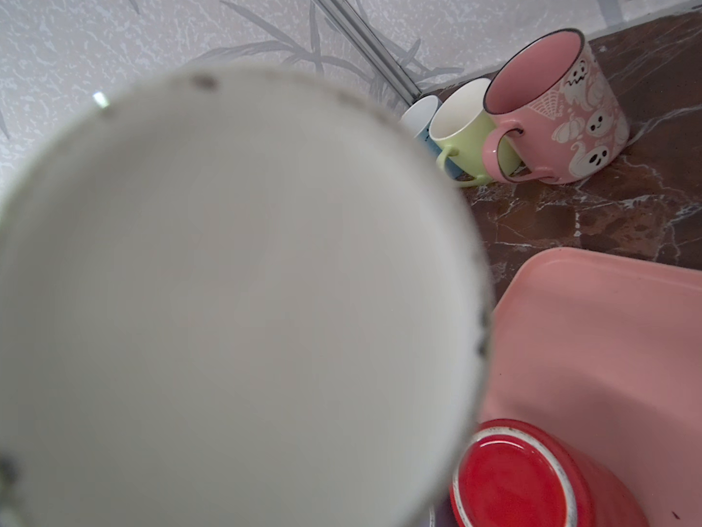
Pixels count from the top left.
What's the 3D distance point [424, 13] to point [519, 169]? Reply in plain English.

Going straight from point [424, 13] to point [519, 169] covers 36.3 cm.

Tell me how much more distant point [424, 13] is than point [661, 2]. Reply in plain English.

The range offset of point [424, 13] beyond point [661, 2] is 17.4 cm.

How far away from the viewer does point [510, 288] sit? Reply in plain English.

The image puts point [510, 288] at a depth of 36.9 cm.

